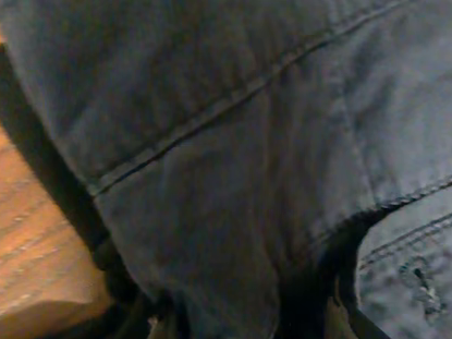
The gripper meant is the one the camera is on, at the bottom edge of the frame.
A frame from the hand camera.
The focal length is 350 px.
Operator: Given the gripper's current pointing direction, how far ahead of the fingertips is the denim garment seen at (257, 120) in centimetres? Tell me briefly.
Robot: It's 3.4cm.
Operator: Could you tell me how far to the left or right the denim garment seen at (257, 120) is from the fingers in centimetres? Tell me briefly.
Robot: 0.3cm right, more or less.
